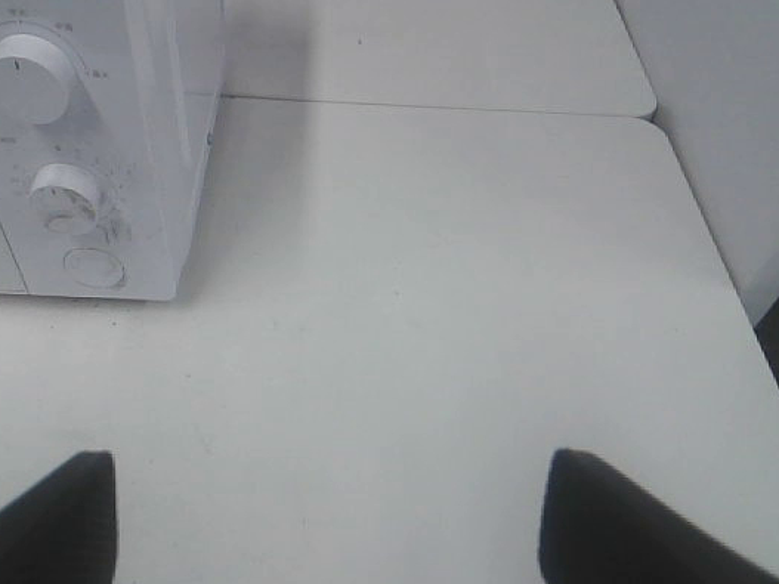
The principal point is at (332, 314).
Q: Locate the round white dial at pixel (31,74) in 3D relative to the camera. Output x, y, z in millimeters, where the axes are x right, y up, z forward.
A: -132, 104, 327
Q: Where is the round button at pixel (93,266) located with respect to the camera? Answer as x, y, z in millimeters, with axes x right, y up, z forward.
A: -144, 28, 448
